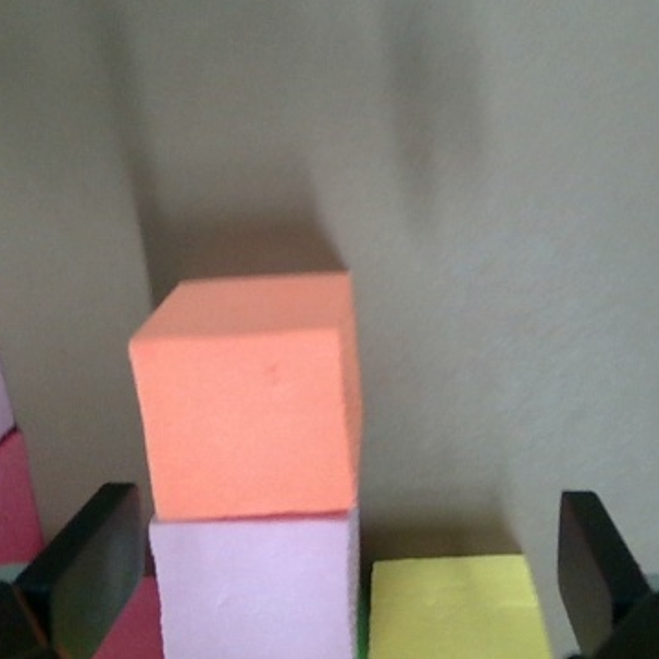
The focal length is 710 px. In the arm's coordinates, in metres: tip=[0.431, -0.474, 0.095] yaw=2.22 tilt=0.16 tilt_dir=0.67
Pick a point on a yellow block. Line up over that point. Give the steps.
Yellow block: at (457, 625)
Spot straight below the gripper: (365, 379)
Offset right in the picture ≈ 0.031 m
Offset up in the picture ≈ -0.089 m
Picture right, in the arm's axes = (cos(yaw), sin(yaw)) = (cos(2.22), sin(2.22)) = (-0.605, 0.797)
Picture up, in the arm's axes = (-sin(yaw), cos(yaw)) = (-0.797, -0.605)
Move = offset right × picture right + offset up × picture up = 0.031 × (-0.605, 0.797) + (-0.089) × (-0.797, -0.605) = (0.052, 0.079) m
Goal = tip + move = (0.431, -0.474) + (0.052, 0.079) = (0.483, -0.395) m
Length of the move = √(0.052² + 0.079²) = 0.095 m
Already lined up (within 0.02 m)? 0.095 ≥ 0.02, so no
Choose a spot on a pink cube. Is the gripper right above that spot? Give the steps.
Pink cube: at (257, 593)
Spot straight below the gripper: (365, 379)
Offset right in the picture ≈ -0.035 m
Offset up in the picture ≈ -0.055 m
Picture right, in the arm's axes = (cos(yaw), sin(yaw)) = (cos(2.22), sin(2.22)) = (-0.605, 0.797)
Picture up, in the arm's axes = (-sin(yaw), cos(yaw)) = (-0.797, -0.605)
Move = offset right × picture right + offset up × picture up = -0.035 × (-0.605, 0.797) + (-0.055) × (-0.797, -0.605) = (0.065, 0.005) m
Goal = tip + move = (0.431, -0.474) + (0.065, 0.005) = (0.496, -0.469) m
Length of the move = √(0.065² + 0.005²) = 0.065 m
Lined up (within 0.02 m)? 0.065 ≥ 0.02, so no
